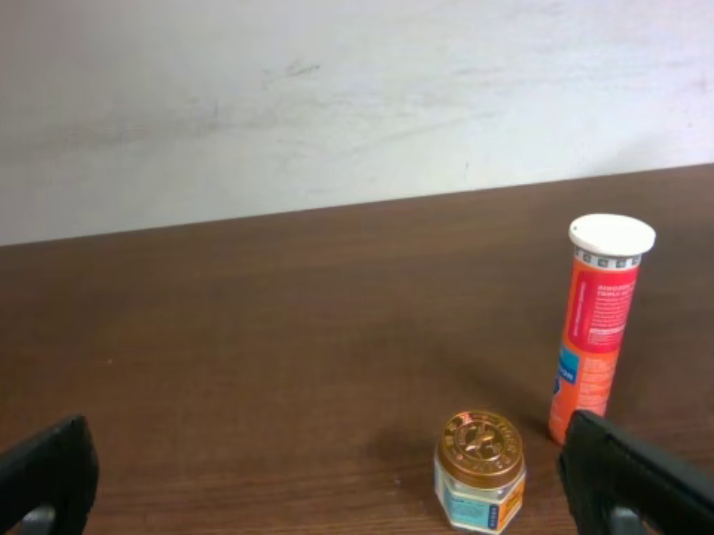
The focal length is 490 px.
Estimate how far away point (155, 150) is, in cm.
61.0
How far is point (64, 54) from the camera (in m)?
0.556
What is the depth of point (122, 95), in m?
0.577
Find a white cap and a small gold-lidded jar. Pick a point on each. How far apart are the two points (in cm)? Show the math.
White cap: pixel (607, 235), depth ≈ 21.9 cm
Small gold-lidded jar: pixel (478, 454), depth ≈ 22.2 cm
Difference across the image ≈ 11.7 cm
Depth difference = 22.2 − 21.9 = 0.3 cm
Total distance = √(difference across the image² + depth difference²) = √(11.7² + 0.3²) = 11.7 cm
